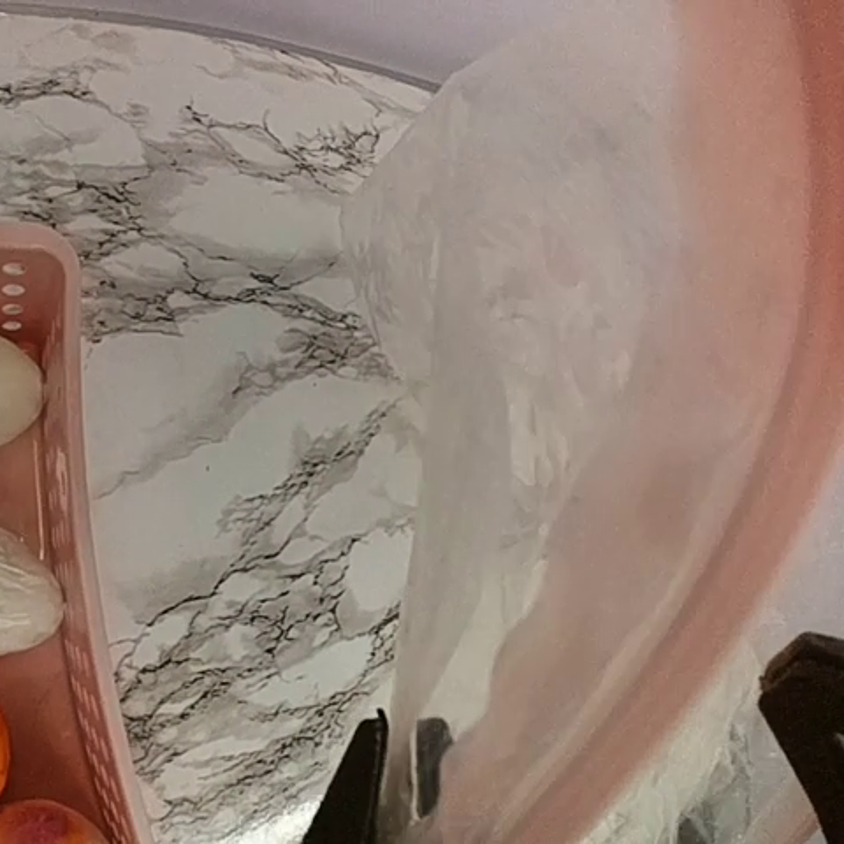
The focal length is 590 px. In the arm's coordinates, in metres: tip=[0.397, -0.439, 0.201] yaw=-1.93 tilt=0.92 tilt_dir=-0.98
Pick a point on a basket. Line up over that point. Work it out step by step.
Basket: at (2, 276)
Going straight down, the gripper lands at: (150, 646)
Gap right in the image ≈ -0.085 m
Gap up in the image ≈ 0.129 m
Image right, in the arm's axes = (cos(yaw), sin(yaw)) = (cos(-1.93), sin(-1.93)) = (-0.352, -0.936)
Image up, in the arm's axes = (-sin(yaw), cos(yaw)) = (0.936, -0.352)
Move = gap right × image right + gap up × image up = -0.085 × (-0.352, -0.936) + 0.129 × (0.936, -0.352) = (0.151, 0.034) m
Goal = tip + move = (0.397, -0.439) + (0.151, 0.034) = (0.548, -0.405) m
Length of the move = √(0.151² + 0.034²) = 0.155 m
Lined up already (within 0.02 m)? 0.155 ≥ 0.02, so no
